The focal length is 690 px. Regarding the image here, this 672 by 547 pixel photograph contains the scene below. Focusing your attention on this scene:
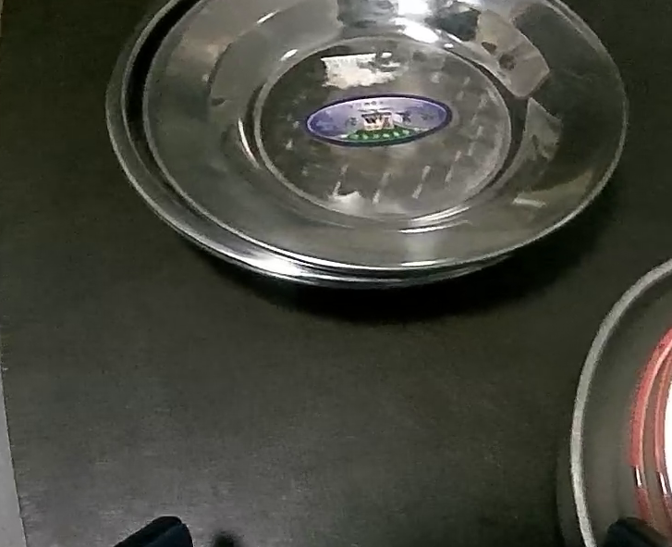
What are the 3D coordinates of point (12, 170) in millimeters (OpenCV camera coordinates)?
(-123, -41, 239)

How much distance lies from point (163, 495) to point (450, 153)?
0.143 m

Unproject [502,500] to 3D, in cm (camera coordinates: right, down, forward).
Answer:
(4.7, 6.4, 18.3)

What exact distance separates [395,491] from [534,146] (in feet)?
0.401

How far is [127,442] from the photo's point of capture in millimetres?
189

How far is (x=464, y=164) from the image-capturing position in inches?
8.92

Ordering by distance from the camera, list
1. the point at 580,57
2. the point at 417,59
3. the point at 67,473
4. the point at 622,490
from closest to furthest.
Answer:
the point at 622,490, the point at 67,473, the point at 580,57, the point at 417,59

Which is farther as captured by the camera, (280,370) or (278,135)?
(278,135)

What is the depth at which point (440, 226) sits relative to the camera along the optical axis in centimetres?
20.3

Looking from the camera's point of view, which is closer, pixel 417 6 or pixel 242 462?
pixel 242 462

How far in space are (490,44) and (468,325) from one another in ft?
0.364

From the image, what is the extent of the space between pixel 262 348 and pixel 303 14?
0.437 ft

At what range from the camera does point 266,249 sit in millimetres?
183

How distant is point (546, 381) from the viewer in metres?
0.201

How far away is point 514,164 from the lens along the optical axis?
0.223 meters

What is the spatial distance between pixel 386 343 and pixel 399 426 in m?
0.026

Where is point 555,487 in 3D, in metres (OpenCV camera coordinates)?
(0.063, 0.061, 0.184)

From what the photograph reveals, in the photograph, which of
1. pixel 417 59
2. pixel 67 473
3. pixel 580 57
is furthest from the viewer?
pixel 417 59

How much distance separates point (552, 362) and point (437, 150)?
0.265ft

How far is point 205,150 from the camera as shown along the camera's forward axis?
0.216 m

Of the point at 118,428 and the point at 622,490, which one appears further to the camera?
the point at 118,428

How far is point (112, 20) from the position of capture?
281mm

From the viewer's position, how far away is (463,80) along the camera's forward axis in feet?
0.808
